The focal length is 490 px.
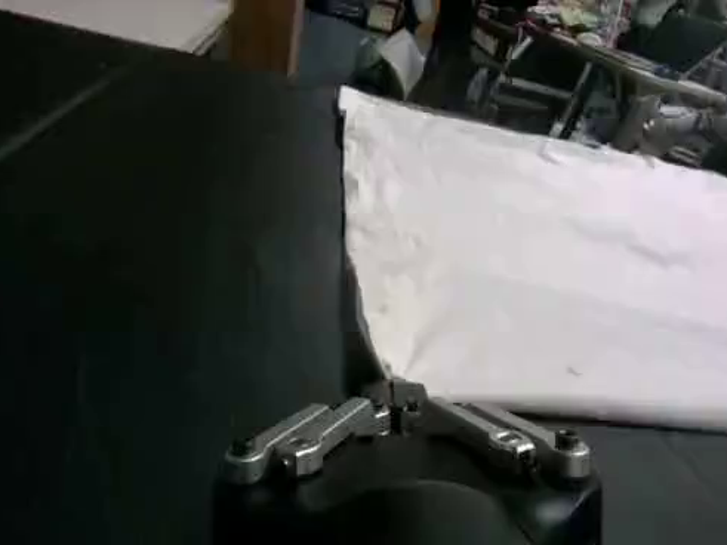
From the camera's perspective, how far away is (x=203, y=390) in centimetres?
21.5

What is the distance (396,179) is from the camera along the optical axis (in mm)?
424

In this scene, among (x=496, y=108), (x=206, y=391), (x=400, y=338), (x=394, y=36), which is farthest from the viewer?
(x=394, y=36)

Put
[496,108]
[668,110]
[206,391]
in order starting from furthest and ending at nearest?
1. [668,110]
2. [496,108]
3. [206,391]

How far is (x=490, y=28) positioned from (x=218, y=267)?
8.154 ft

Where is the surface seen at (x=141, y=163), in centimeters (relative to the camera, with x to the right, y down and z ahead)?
(-16.4, -8.0, 36.0)

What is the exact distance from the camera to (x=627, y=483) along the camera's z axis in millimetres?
221

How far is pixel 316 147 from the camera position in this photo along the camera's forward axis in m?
0.456

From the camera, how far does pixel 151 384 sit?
0.211 meters

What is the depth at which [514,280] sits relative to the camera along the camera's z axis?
0.329 meters

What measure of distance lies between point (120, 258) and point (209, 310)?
63 millimetres

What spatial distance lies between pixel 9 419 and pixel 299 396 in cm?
11.2

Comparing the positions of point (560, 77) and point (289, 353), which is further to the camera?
point (560, 77)

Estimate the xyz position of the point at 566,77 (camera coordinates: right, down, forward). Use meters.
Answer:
(1.690, -1.622, 4.037)

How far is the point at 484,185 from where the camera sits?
45.4 centimetres

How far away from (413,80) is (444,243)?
3324 mm

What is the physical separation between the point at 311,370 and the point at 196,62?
0.478m

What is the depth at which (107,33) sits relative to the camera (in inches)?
24.50

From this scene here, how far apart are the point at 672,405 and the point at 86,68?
1.843 ft

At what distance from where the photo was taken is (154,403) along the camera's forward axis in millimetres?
204

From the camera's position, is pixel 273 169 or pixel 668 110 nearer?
pixel 273 169

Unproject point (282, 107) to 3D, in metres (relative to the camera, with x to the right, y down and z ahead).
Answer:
(-0.087, -0.176, 0.520)

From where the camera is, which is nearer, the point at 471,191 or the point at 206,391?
the point at 206,391
